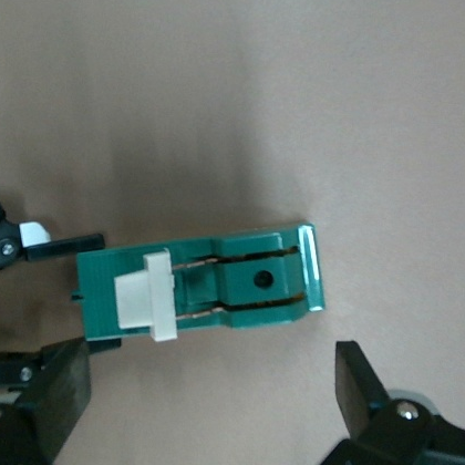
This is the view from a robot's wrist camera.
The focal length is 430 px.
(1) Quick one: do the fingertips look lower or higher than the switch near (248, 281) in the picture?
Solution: lower
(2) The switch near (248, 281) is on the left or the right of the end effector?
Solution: right
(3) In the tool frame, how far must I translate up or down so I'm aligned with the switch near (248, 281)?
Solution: up: 2.0 centimeters
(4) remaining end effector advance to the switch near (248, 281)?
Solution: 3.0 centimeters
